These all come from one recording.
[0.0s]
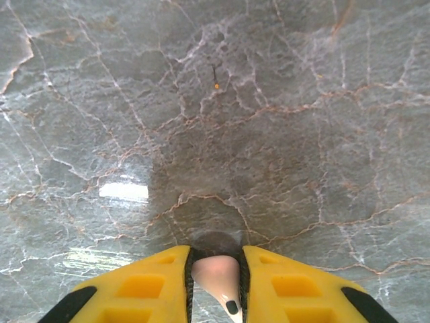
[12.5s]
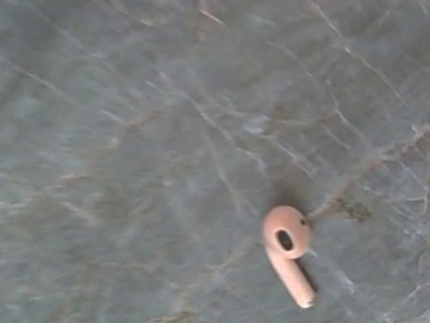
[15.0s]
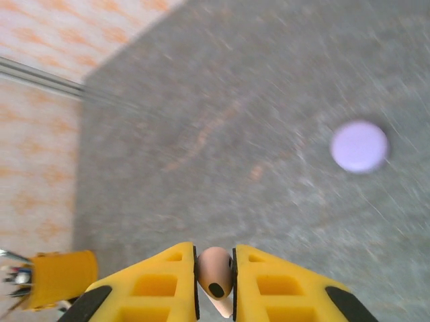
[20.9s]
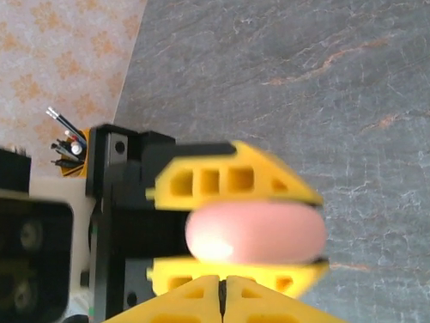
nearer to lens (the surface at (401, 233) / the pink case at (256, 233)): the pink case at (256, 233)
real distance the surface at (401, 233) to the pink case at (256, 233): 311mm
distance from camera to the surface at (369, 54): 403mm
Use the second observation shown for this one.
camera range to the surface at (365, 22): 163mm
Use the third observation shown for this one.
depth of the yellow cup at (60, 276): 499mm
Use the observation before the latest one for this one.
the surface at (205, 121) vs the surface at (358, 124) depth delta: 156mm
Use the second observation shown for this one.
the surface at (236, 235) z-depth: 187mm
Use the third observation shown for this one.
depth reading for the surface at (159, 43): 517mm
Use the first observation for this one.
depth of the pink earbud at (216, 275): 87mm
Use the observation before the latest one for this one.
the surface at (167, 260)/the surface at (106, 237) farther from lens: the surface at (106, 237)
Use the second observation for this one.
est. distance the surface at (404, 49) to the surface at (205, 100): 60mm
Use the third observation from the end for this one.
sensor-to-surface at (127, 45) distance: 184mm
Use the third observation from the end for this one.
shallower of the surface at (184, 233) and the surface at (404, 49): the surface at (404, 49)
